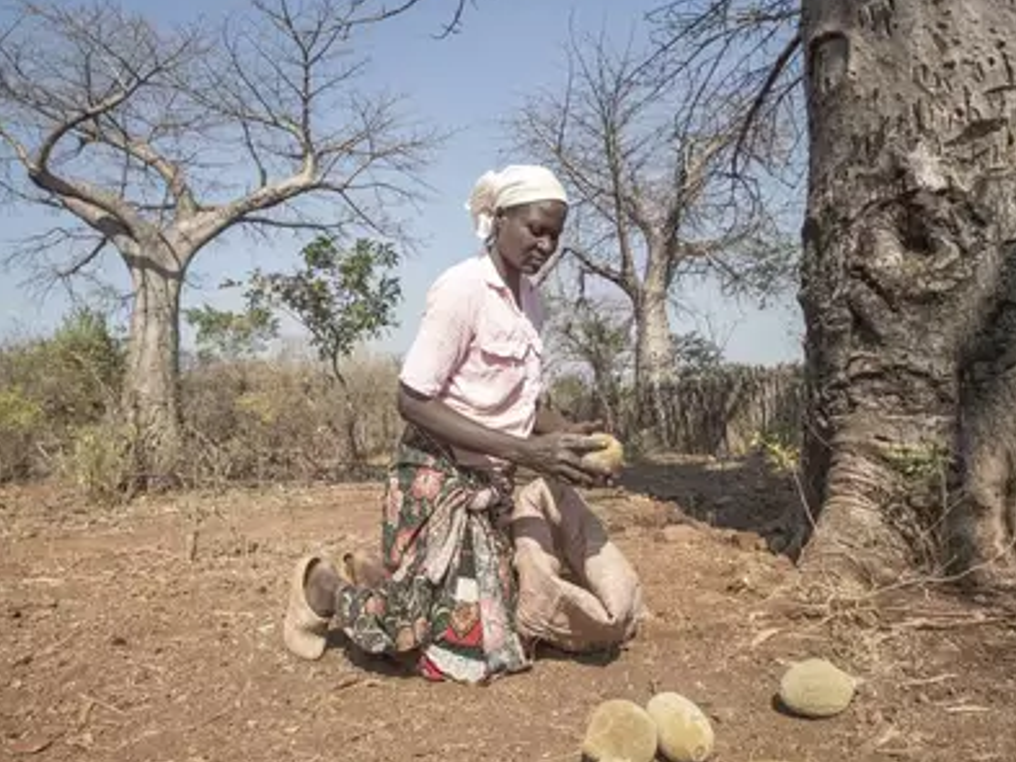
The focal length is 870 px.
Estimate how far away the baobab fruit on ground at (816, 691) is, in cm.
186.0
